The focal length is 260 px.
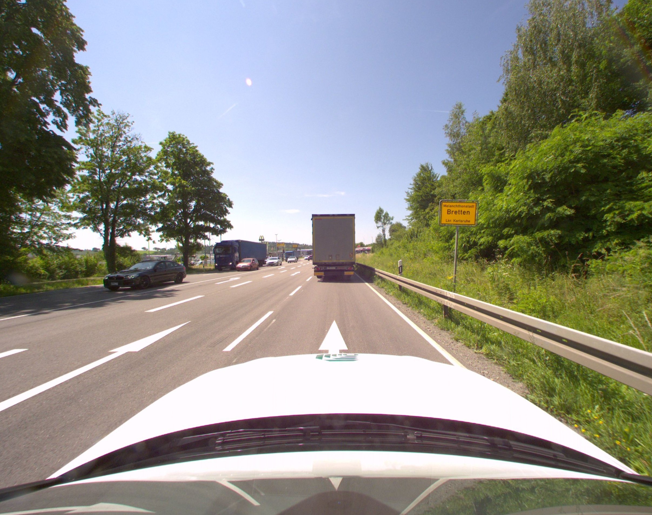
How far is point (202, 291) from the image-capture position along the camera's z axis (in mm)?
12301

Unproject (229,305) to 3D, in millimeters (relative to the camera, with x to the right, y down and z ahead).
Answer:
(-3124, 1532, 8675)

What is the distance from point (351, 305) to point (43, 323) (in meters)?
7.81

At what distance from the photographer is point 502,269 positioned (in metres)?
7.55

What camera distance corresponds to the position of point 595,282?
5975 millimetres

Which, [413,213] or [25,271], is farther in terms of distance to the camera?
[413,213]

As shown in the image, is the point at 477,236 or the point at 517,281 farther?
the point at 477,236

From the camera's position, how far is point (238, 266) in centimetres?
3568

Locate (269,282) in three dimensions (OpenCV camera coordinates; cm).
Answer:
(-339, 146, 1596)

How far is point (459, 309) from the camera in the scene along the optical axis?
471cm

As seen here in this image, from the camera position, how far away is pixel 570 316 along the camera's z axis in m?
4.97

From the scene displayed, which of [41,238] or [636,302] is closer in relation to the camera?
[636,302]

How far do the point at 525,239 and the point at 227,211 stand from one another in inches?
1459

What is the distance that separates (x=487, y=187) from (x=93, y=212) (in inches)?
1461

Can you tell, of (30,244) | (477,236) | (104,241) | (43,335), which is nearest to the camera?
(43,335)

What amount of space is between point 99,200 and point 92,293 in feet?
74.7

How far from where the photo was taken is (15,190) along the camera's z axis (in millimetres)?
15725

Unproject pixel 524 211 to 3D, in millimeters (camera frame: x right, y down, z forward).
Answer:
(5953, -1370, 7661)

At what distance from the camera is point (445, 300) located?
530cm

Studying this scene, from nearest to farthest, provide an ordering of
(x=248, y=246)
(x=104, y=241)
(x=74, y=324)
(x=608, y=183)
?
(x=74, y=324) < (x=608, y=183) < (x=104, y=241) < (x=248, y=246)

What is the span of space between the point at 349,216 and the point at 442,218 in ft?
28.0

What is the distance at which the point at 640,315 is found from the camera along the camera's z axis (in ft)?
13.8

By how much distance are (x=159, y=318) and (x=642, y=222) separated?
12534 millimetres
